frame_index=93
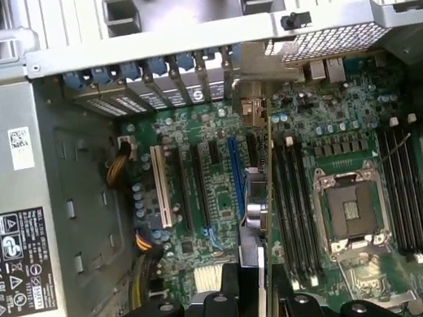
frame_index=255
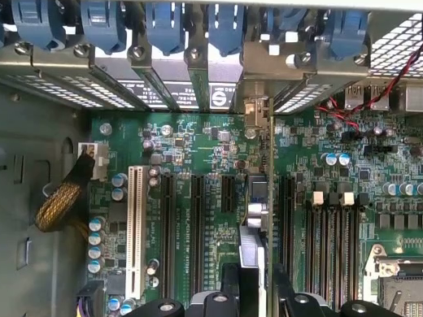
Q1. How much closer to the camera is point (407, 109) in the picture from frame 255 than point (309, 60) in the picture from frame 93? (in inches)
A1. 4.6

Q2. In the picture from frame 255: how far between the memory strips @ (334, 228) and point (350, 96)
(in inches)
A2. 3.6

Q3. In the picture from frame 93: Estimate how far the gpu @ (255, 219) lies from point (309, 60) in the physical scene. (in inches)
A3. 9.0

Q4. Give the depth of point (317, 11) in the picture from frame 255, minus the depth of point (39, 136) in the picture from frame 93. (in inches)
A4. -3.8

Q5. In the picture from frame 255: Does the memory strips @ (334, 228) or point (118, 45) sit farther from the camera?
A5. memory strips @ (334, 228)

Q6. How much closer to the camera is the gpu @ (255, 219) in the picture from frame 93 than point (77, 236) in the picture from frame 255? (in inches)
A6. 3.1

